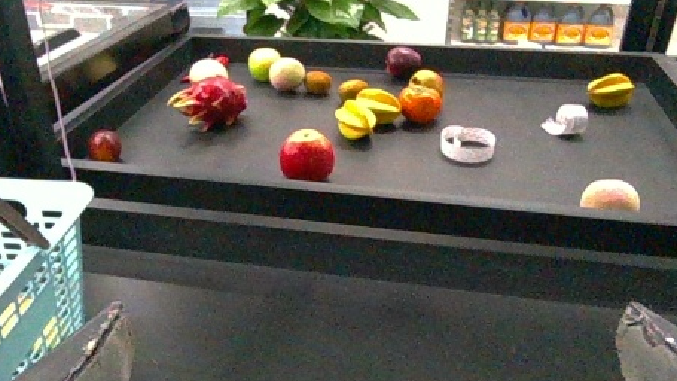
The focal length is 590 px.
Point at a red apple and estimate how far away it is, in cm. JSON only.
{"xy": [307, 155], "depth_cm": 99.7}
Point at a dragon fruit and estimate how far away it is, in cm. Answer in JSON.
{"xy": [212, 101], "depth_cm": 118.5}
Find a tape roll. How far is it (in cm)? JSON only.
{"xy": [469, 146], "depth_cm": 112.9}
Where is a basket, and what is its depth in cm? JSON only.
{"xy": [9, 329], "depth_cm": 51.5}
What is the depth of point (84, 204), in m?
0.590
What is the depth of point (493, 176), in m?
1.041
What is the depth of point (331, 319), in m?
0.733
